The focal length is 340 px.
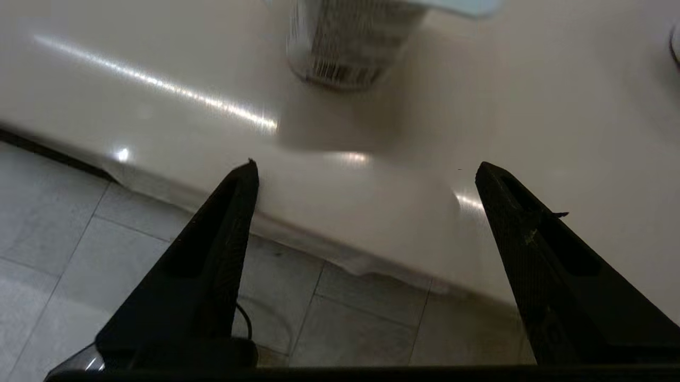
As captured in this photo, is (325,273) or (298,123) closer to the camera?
(298,123)

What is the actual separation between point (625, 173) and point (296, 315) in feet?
3.172

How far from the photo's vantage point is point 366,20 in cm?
11.0

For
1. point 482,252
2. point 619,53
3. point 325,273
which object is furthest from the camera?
point 325,273

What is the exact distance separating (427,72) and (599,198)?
0.100 metres

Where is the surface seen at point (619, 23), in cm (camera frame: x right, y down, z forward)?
(15.1, -9.2, 18.8)

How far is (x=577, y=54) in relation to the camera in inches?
7.08

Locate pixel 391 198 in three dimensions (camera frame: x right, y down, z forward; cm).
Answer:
(2.1, 0.3, 14.6)

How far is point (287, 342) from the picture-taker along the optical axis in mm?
1008

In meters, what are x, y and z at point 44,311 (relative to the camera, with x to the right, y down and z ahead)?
(-0.822, 0.331, 0.953)

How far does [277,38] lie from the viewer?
15.9cm

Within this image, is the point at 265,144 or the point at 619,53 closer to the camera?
the point at 265,144

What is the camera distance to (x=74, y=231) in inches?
38.70

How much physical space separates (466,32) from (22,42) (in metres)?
0.197

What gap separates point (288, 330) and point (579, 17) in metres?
1.006

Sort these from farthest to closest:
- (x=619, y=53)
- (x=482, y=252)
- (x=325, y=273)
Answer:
1. (x=325, y=273)
2. (x=619, y=53)
3. (x=482, y=252)

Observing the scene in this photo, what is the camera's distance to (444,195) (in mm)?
150

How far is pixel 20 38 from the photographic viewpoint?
143 millimetres

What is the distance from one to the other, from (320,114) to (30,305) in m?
1.218

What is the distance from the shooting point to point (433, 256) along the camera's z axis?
0.468ft

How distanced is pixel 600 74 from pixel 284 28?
163mm

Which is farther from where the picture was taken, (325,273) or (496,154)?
(325,273)

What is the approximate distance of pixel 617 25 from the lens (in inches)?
7.40
